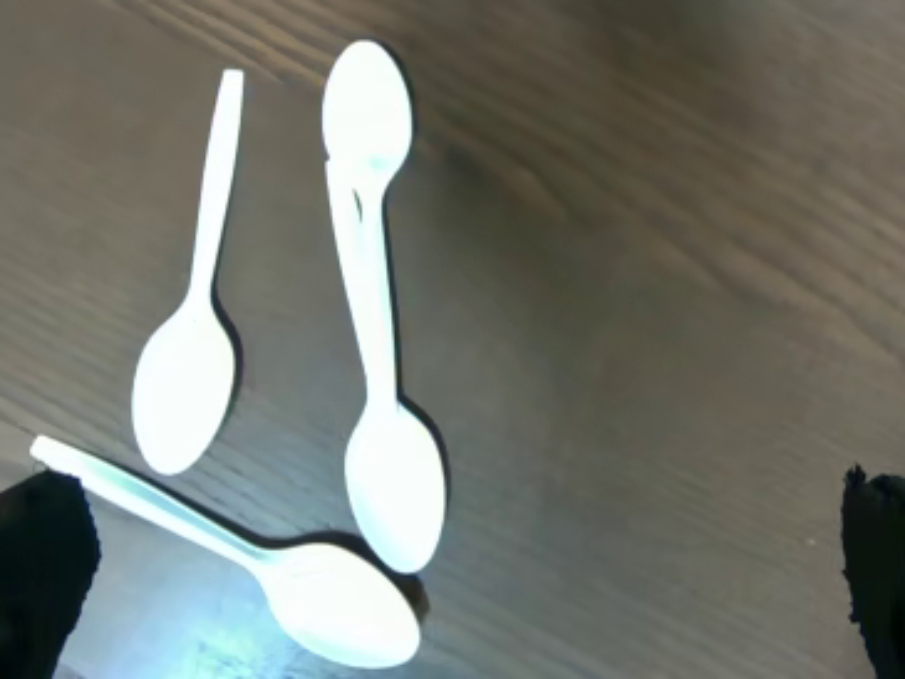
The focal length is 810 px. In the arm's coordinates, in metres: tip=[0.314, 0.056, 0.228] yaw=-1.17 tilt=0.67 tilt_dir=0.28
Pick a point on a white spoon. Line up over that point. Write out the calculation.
White spoon: pixel (187, 367)
Going straight down, the gripper lands at: (402, 439)
Error right in the picture ≈ -0.087 m
Error up in the picture ≈ 0.027 m
Picture right, in the arm's axes = (cos(yaw), sin(yaw)) = (cos(-1.17), sin(-1.17)) = (0.390, -0.921)
Picture up, in the arm's axes = (-sin(yaw), cos(yaw)) = (0.921, 0.390)
Move = error right × picture right + error up × picture up = -0.087 × (0.390, -0.921) + 0.027 × (0.921, 0.390) = (-0.009, 0.091) m
Goal = tip + move = (0.314, 0.056) + (-0.009, 0.091) = (0.305, 0.147) m
Distance to move = √((-0.009)² + 0.091²) = 0.091 m
Lined up to begin with (within 0.02 m)? 0.091 ≥ 0.02, so no
